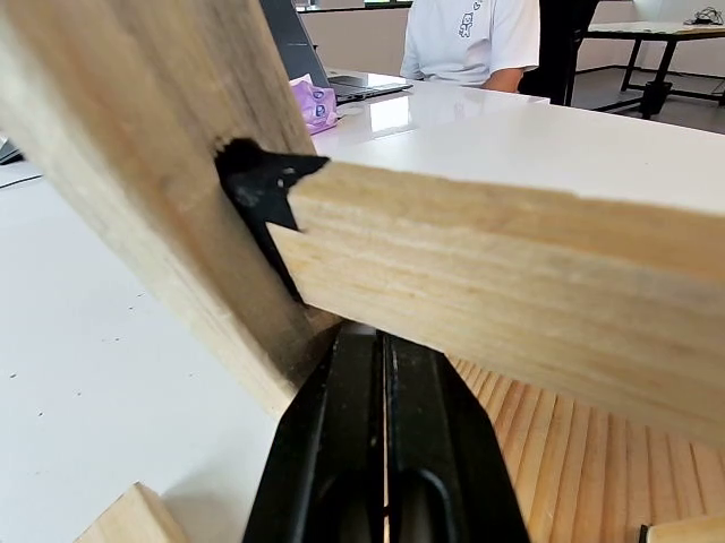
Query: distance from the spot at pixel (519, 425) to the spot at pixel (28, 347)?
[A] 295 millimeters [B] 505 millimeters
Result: [A] 295 millimeters
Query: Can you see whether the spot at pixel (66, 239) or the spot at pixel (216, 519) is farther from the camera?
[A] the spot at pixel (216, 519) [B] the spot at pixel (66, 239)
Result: [B] the spot at pixel (66, 239)
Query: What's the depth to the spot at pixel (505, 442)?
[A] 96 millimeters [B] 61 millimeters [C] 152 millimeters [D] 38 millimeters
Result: [C] 152 millimeters
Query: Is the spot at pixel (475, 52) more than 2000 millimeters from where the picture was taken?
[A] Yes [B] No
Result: [B] No
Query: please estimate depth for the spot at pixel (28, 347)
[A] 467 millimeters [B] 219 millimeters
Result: [B] 219 millimeters
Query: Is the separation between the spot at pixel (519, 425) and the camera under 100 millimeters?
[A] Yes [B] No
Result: [B] No
